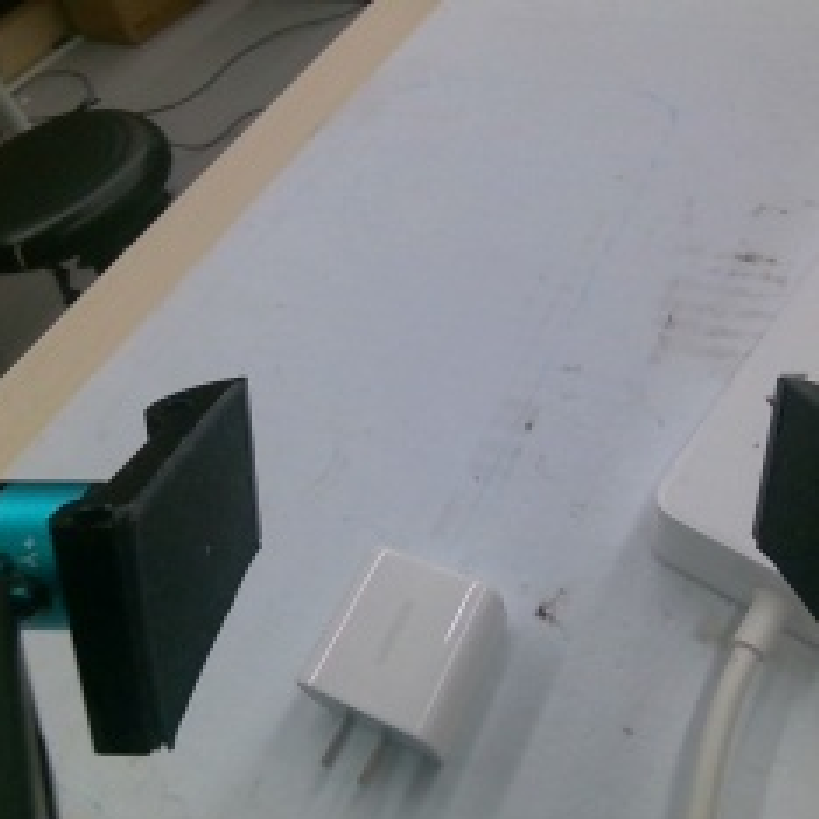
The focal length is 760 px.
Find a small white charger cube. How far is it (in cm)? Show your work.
Pixel: (400, 649)
Edges: (324, 640), (472, 703)
Span in pixels = sqrt((472 - 324)**2 + (703 - 640)**2) = 161 px
True span ~ 4.7 cm
Distance = focal length * true span / span in pixels = 760 * 4.7 / 161 = 22.2 cm
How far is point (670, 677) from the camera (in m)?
0.23
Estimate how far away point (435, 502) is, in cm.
28.3
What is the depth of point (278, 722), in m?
0.24
